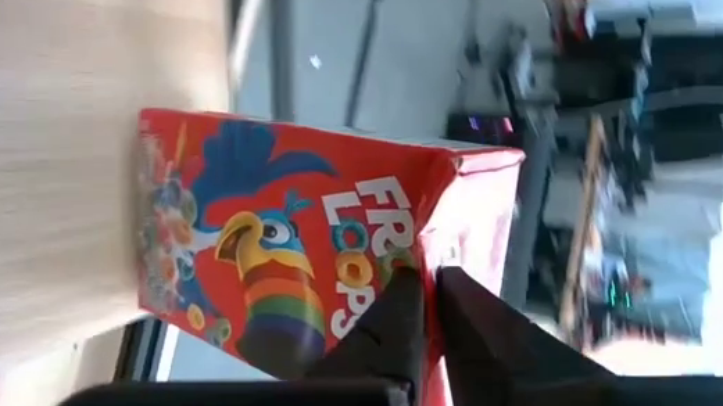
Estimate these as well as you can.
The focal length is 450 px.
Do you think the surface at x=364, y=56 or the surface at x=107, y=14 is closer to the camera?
Should be the surface at x=107, y=14.
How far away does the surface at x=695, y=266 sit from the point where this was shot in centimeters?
I'd estimate 287 cm.
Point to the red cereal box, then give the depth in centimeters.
x=286, y=255, 13 cm
